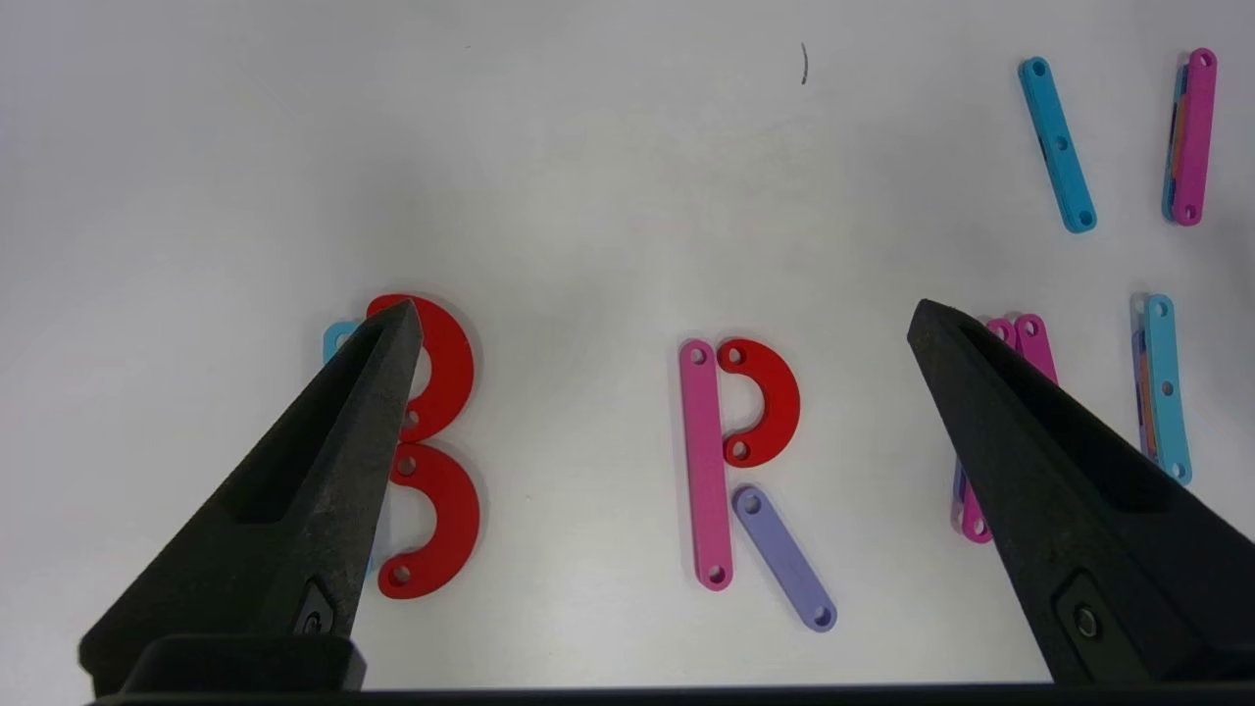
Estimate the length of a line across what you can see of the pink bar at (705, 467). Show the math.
True span ≈ 13.1 cm
Edge pixels: (696, 340), (715, 590)
Apparent span = √((715 - 696)² + (590 - 340)²) = 251 px
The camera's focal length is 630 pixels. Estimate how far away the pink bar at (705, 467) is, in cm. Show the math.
Distance = focal length × true span / apparent span = 630 × 13.1 / 251 = 32.9 cm
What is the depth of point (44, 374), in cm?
28.4
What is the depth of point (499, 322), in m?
0.326
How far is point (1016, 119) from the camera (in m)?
0.410
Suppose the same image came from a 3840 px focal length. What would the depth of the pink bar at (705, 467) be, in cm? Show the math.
Distance = focal length × true span / apparent span = 3840 × 13.1 / 251 = 200.4 cm
